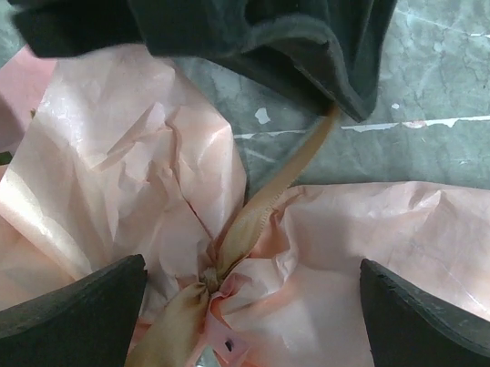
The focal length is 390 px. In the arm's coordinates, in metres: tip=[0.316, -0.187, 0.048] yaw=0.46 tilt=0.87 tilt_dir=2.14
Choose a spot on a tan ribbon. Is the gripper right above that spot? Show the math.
Tan ribbon: at (159, 355)
Spot straight below the gripper: (251, 267)
Error right in the image: about -0.025 m
Error up in the image: about -0.026 m
Image right, in the arm's axes = (cos(yaw), sin(yaw)) = (cos(0.46), sin(0.46)) = (0.896, 0.444)
Image up, in the arm's axes = (-sin(yaw), cos(yaw)) = (-0.444, 0.896)
Move = error right * image right + error up * image up = -0.025 * (0.896, 0.444) + (-0.026) * (-0.444, 0.896) = (-0.011, -0.034) m
Goal = tip + move = (0.316, -0.187) + (-0.011, -0.034) = (0.305, -0.221) m
Distance to move = sqrt((-0.011)^2 + (-0.034)^2) = 0.036 m
Lined up (within 0.02 m)? 0.036 >= 0.02, so no
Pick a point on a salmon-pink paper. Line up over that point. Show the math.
Salmon-pink paper: at (122, 184)
Spot straight below the gripper: (251, 267)
Error right in the image: about -0.049 m
Error up in the image: about 0.031 m
Image right, in the arm's axes = (cos(yaw), sin(yaw)) = (cos(0.46), sin(0.46)) = (0.896, 0.444)
Image up, in the arm's axes = (-sin(yaw), cos(yaw)) = (-0.444, 0.896)
Move = error right * image right + error up * image up = -0.049 * (0.896, 0.444) + 0.031 * (-0.444, 0.896) = (-0.058, 0.006) m
Goal = tip + move = (0.316, -0.187) + (-0.058, 0.006) = (0.258, -0.181) m
Distance to move = sqrt((-0.058)^2 + 0.006^2) = 0.058 m
Lined up to begin with (within 0.02 m)? 0.058 >= 0.02, so no
